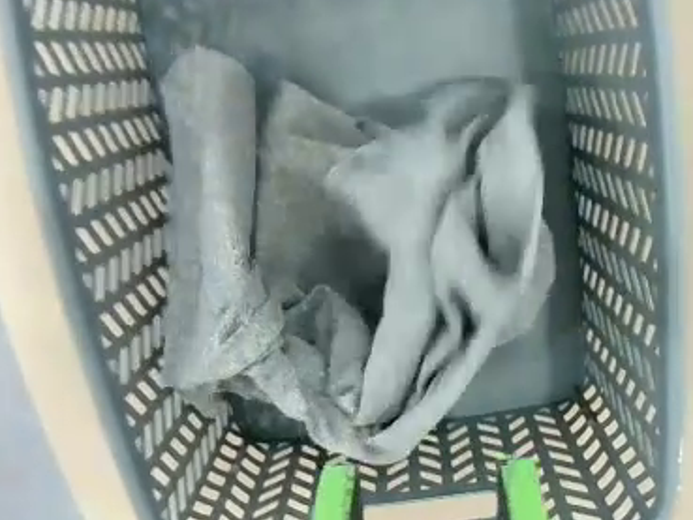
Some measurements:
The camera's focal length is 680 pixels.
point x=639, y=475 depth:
26.9 cm
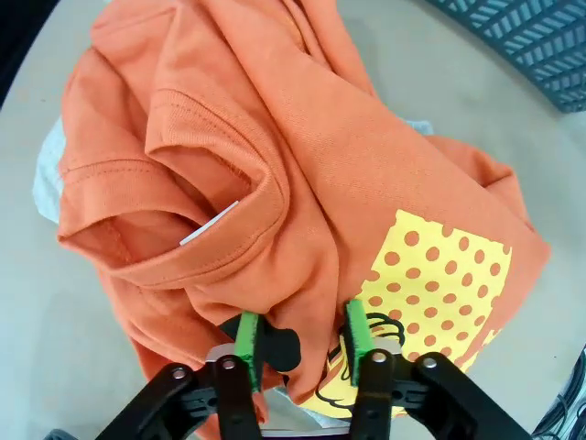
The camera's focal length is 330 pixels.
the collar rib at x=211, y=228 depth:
10.8 cm
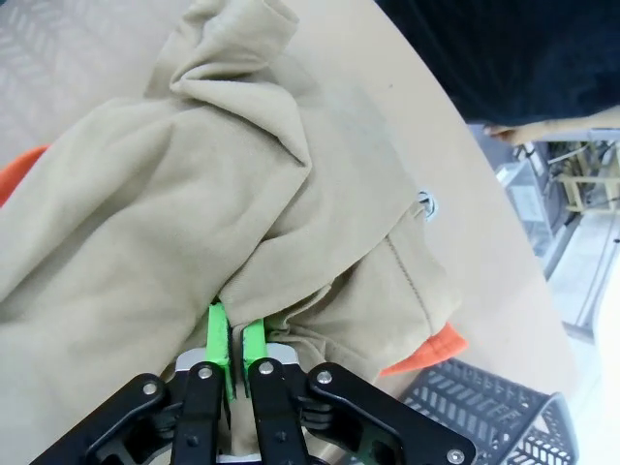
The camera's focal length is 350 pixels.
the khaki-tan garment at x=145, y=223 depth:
12.2 cm
